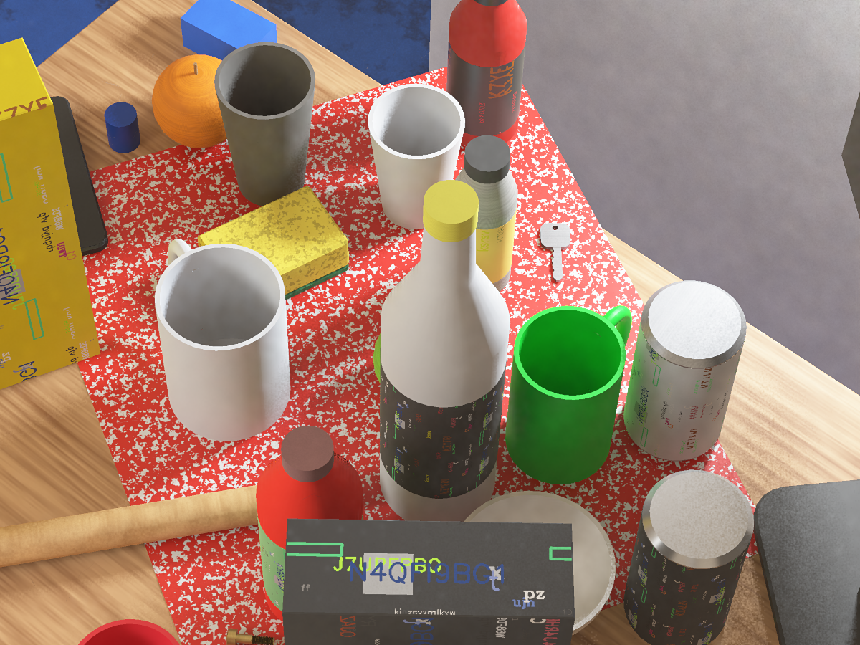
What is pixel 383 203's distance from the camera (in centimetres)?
153.5

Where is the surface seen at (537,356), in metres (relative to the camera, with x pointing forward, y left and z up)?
(1.411, -0.070, -0.022)

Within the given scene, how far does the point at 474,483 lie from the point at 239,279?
0.207 m

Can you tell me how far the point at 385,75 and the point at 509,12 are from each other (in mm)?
995

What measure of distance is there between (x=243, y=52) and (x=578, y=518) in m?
0.396

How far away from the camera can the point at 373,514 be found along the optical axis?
1408 mm

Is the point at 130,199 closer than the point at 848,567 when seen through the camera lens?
No

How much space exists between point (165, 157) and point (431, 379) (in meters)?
0.398

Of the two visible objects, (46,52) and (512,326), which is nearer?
(512,326)

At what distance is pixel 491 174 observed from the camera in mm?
1402

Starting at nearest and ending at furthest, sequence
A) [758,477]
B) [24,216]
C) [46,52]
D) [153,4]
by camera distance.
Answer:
[24,216], [758,477], [153,4], [46,52]

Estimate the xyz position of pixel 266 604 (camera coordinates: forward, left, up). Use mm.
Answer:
(1370, 103, -178)

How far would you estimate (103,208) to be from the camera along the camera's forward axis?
1.541 m

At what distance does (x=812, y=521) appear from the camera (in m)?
1.401

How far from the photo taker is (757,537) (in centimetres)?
139.6

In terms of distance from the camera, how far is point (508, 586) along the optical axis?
115.7 cm

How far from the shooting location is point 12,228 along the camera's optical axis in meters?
1.326
